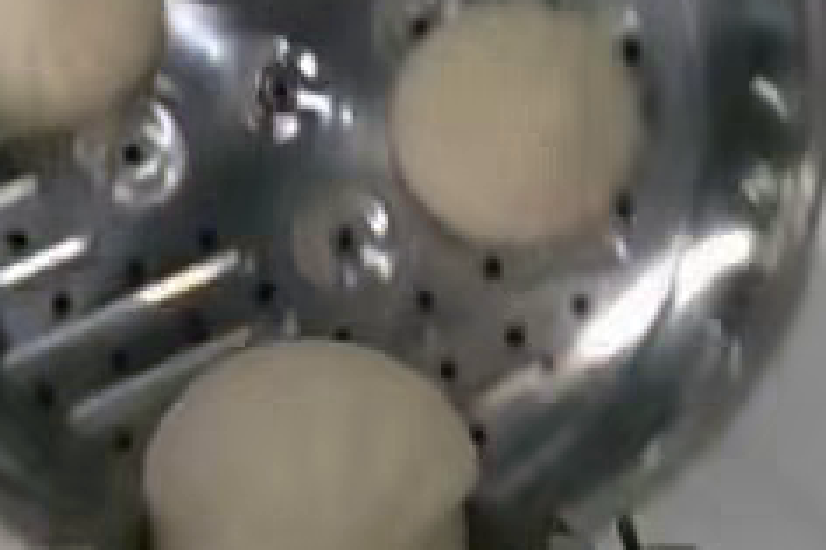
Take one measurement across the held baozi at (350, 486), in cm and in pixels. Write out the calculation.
Actual size ≈ 6.6 cm
Endpoints: (145, 486), (470, 486)
Size in pixels = 470 − 145 = 325 px
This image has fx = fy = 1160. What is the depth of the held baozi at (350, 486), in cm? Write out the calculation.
Depth = focal length × actual size ÷ size in pixels = 1160 × 6.6 ÷ 325 = 23.6 cm
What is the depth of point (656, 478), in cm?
29.6
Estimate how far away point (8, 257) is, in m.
0.352
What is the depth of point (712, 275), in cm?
33.4
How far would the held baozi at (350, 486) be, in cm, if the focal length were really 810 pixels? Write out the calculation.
Depth = focal length × actual size ÷ size in pixels = 810 × 6.6 ÷ 325 = 16.4 cm
